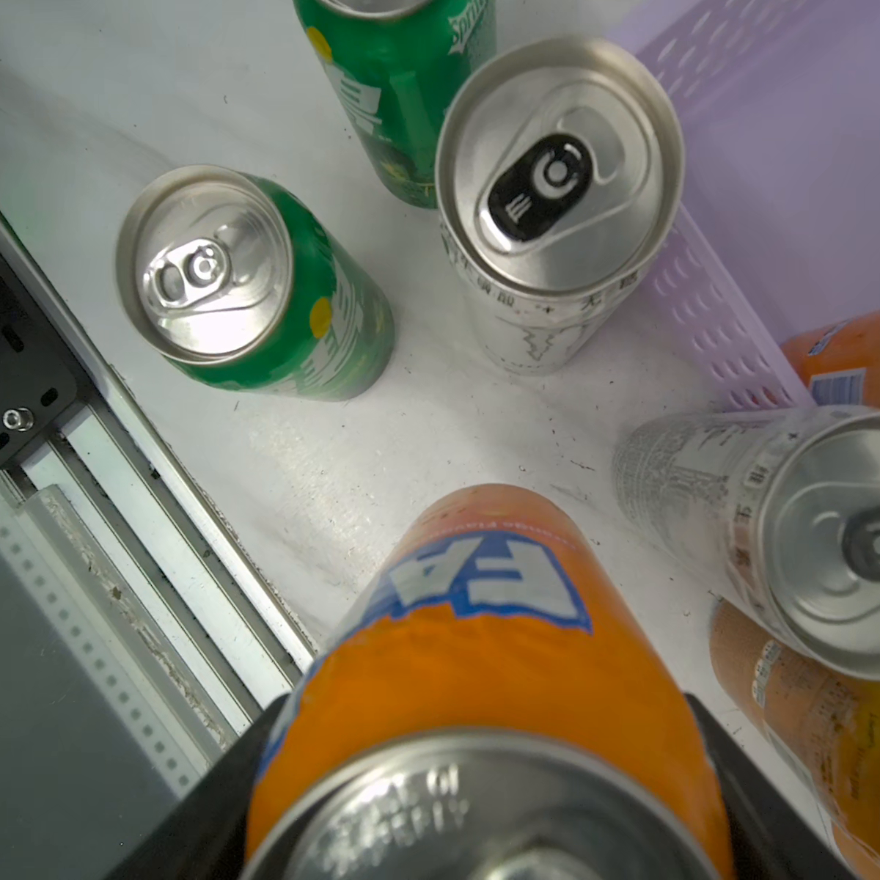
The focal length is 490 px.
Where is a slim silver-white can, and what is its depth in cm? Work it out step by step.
Pixel: (559, 157)
Endpoints: (444, 242), (683, 157)
Apparent size = sqrt((683 - 444)^2 + (242 - 157)^2) = 254 px
Actual size: about 5.7 cm
Depth = focal length * actual size / apparent size = 490 * 5.7 / 254 = 11.0 cm
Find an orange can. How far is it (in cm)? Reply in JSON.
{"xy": [413, 686], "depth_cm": 5.8}
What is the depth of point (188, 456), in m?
0.266
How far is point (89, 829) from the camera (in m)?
0.273
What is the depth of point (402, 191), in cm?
23.8
